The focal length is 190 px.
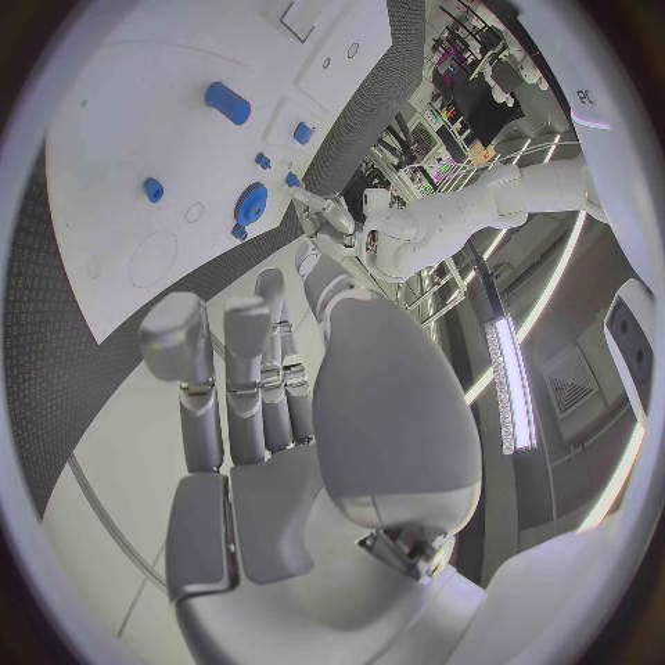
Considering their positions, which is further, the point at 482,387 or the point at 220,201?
the point at 482,387

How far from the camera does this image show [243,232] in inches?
10.72

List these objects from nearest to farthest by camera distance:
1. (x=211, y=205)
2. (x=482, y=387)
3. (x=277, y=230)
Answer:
1. (x=211, y=205)
2. (x=277, y=230)
3. (x=482, y=387)

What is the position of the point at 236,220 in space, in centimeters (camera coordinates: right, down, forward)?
(-14.4, -14.5, 26.0)

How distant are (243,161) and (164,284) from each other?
0.17 m

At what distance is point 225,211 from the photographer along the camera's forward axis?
0.22 m

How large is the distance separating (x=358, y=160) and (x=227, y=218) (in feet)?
1.73

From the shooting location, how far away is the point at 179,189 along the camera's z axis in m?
0.13

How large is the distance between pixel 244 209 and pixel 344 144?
1.042ft

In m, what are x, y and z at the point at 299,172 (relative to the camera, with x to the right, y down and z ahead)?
(-0.052, -0.258, 0.320)

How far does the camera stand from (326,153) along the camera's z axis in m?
0.35

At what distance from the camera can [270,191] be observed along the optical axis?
0.945 ft

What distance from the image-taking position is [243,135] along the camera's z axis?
150 mm

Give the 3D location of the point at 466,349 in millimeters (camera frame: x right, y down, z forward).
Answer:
(2052, 196, 2275)

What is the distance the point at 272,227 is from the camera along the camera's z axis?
404 mm

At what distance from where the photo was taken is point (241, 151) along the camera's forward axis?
0.552 ft

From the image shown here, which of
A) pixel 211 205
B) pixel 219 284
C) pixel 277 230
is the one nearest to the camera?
pixel 211 205

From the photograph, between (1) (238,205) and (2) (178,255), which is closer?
(2) (178,255)

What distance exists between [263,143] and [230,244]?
0.510 feet

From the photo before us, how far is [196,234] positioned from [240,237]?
0.275ft

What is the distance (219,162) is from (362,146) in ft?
1.66

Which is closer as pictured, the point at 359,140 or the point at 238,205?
the point at 238,205

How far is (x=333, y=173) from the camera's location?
47.3 centimetres
